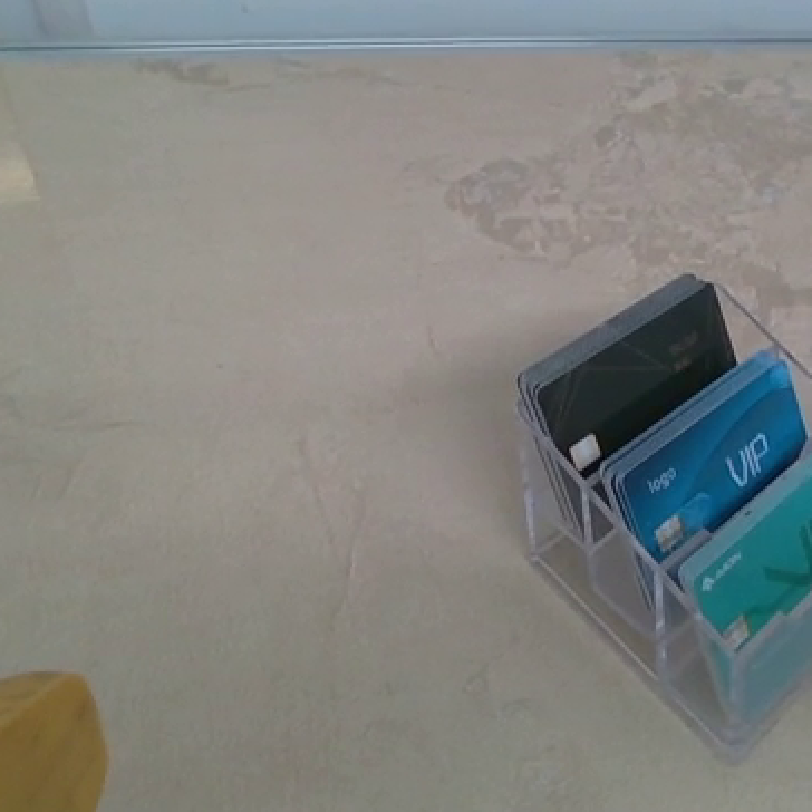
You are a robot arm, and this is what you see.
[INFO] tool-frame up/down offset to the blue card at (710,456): down: 76 millimeters
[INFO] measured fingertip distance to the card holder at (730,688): 182 millimeters
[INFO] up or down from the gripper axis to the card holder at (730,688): down
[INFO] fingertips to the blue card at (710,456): 203 millimeters
